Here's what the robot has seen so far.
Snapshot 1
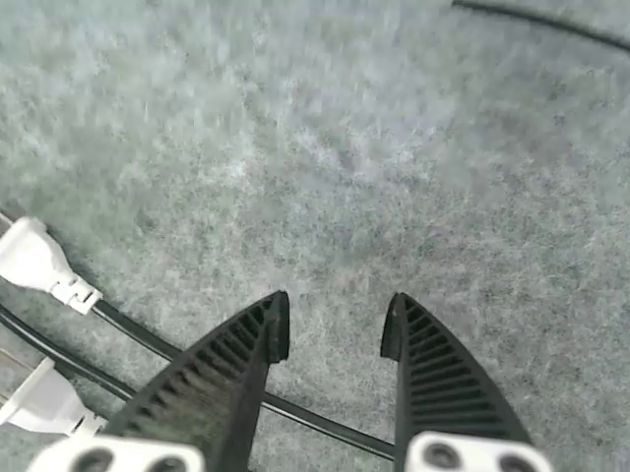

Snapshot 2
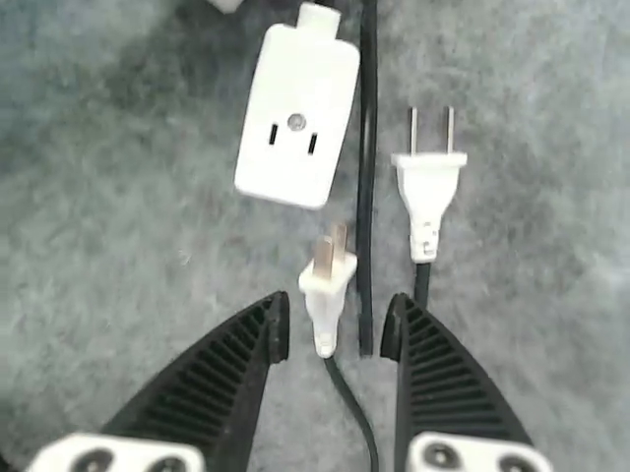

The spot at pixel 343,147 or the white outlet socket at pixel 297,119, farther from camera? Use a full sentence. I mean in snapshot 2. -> Between the spot at pixel 343,147 and the white outlet socket at pixel 297,119, the object deeper in the scene is the spot at pixel 343,147.
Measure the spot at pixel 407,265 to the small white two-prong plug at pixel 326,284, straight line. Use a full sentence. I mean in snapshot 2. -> The distance separating the spot at pixel 407,265 and the small white two-prong plug at pixel 326,284 is roughly 4.1cm.
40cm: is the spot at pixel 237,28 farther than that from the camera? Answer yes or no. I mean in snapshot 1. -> no
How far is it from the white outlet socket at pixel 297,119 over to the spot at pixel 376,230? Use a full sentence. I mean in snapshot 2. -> As the crow flies, the white outlet socket at pixel 297,119 to the spot at pixel 376,230 is 5.3cm.
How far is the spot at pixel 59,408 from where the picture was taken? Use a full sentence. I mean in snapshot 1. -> From the lens, the spot at pixel 59,408 is about 16.4cm away.
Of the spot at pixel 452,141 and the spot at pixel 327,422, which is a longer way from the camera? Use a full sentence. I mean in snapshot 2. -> Of the pair the spot at pixel 452,141 and the spot at pixel 327,422, the one farther out is the spot at pixel 327,422.
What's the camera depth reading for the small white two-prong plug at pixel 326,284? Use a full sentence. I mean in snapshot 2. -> The small white two-prong plug at pixel 326,284 has a depth from the camera of 14.1cm.
